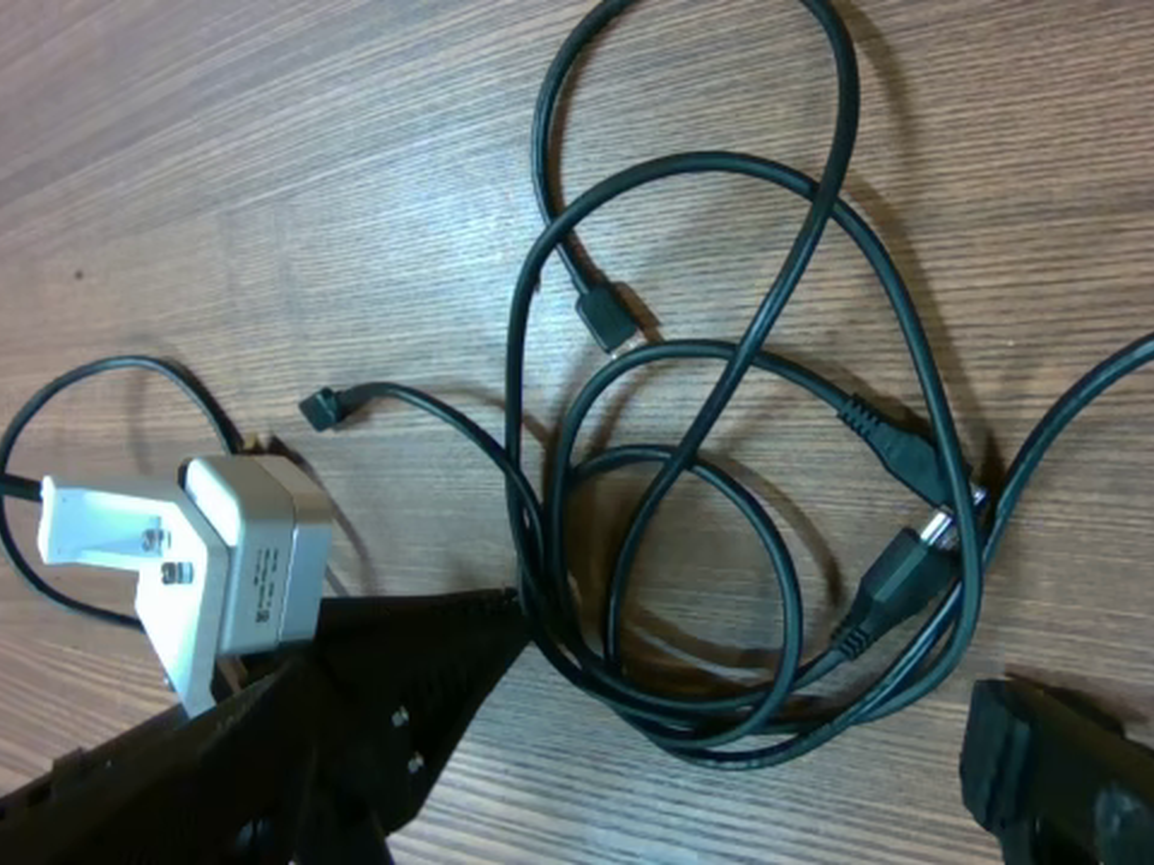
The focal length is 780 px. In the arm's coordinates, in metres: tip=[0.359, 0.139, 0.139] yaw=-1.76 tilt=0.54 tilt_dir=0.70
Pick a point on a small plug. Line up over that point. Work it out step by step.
Small plug: at (607, 315)
Where the gripper would land: (870, 506)
Error right in the image: about -0.085 m
Error up in the image: about 0.057 m
Image right, in the arm's axes = (cos(yaw), sin(yaw)) = (cos(-1.76), sin(-1.76)) = (-0.188, -0.982)
Image up, in the arm's axes = (-sin(yaw), cos(yaw)) = (0.982, -0.188)
Move = error right * image right + error up * image up = -0.085 * (-0.188, -0.982) + 0.057 * (0.982, -0.188) = (0.072, 0.073) m
New position = tip + move = (0.359, 0.139) + (0.072, 0.073) = (0.431, 0.212) m
Distance to move = sqrt(0.072^2 + 0.073^2) = 0.103 m
Already lined up (within 0.02 m)? 0.103 >= 0.02, so no
